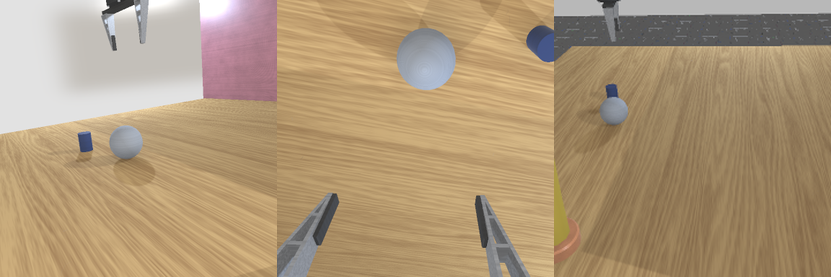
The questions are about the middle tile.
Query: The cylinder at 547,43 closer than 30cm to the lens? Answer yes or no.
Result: yes
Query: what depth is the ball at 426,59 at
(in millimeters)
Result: It's about 246mm away.
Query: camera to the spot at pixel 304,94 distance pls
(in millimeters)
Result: Its depth is about 358mm.
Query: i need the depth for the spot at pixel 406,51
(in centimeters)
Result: Depth: 25.3cm.
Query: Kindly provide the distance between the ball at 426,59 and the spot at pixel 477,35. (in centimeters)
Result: Looks like 8.7cm.
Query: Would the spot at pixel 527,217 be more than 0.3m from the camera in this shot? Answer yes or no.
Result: yes
